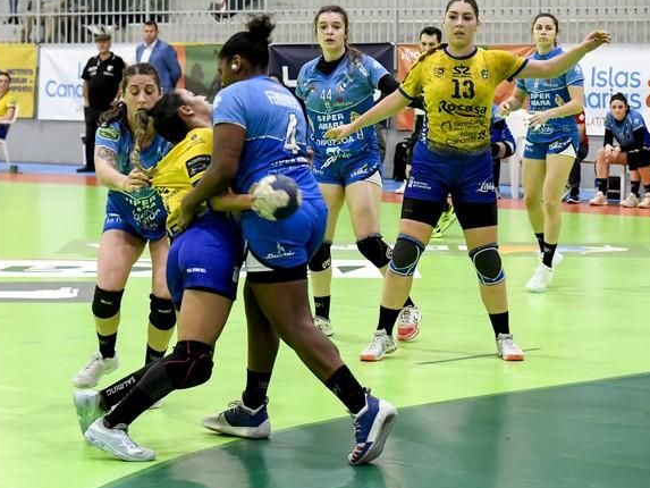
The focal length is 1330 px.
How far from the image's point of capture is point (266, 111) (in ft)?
18.1

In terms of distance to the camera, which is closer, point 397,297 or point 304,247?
point 304,247

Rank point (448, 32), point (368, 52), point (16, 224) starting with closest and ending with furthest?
point (448, 32), point (16, 224), point (368, 52)

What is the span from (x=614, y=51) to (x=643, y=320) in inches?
442

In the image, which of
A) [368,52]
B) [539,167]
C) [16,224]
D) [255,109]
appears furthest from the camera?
[368,52]

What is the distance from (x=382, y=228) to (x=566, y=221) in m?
2.55

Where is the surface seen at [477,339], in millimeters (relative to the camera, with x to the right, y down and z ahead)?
(988, 623, 8666)

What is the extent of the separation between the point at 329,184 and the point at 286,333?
10.7ft

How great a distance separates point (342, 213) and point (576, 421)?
426 inches

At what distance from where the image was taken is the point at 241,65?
564cm

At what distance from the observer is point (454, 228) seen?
15.7m

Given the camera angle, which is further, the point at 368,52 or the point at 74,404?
the point at 368,52

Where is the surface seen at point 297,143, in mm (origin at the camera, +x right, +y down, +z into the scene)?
(-116, -427, 5650)

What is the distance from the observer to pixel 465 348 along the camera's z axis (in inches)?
328

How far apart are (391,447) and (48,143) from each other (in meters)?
21.4

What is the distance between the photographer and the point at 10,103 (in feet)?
81.4

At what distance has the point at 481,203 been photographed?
7.76 metres

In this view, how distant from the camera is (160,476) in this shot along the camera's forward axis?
5.45 m

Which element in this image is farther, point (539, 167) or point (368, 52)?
point (368, 52)

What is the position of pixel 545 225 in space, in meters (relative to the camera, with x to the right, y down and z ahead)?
(1.84, -0.16, 11.16)

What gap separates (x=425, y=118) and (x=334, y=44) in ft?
3.34

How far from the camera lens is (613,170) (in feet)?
65.7

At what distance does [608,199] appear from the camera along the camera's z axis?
62.9ft
